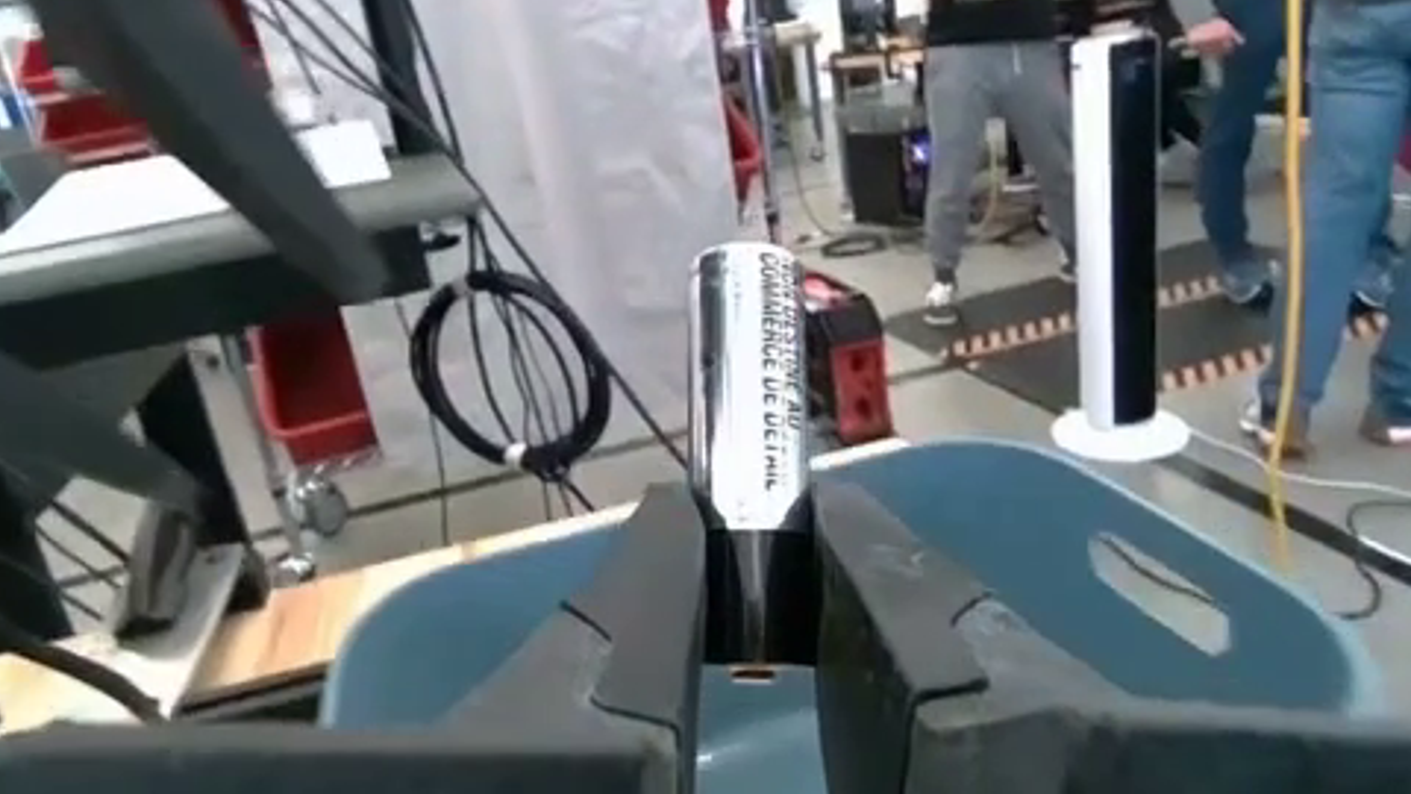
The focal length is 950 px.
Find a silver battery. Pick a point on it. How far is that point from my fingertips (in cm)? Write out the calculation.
Where the fingertips would meet: at (727, 533), depth ≈ 10.9 cm
Silver battery: at (751, 419), depth ≈ 10.8 cm
Ahead = object depth − fingertip depth = 10.8 − 10.9 = -0.1 cm
Right of the fingertips ≈ 0.3 cm
Down from the fingertips ≈ -1.3 cm
Straight-line distance = √(ahead² + right² + down²) = √((-0.1)² + 0.3² + (-1.3)²) = 1.3 cm
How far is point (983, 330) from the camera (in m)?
3.045
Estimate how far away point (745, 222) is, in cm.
206.0
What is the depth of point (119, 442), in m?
0.121
